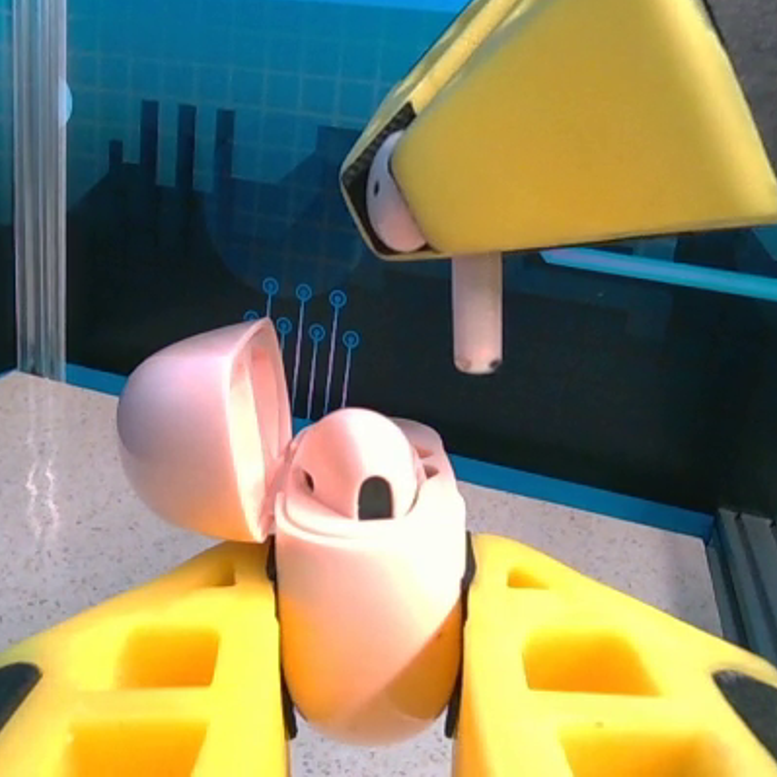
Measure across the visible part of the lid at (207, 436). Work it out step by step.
True size ~ 2.1 cm
Edge pixels: (120, 448), (290, 425)
Size in the image = sqrt((290 - 120)**2 + (448 - 425)**2) = 172 px
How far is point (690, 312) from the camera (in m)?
0.66
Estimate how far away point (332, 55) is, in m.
0.70
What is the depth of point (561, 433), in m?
0.72
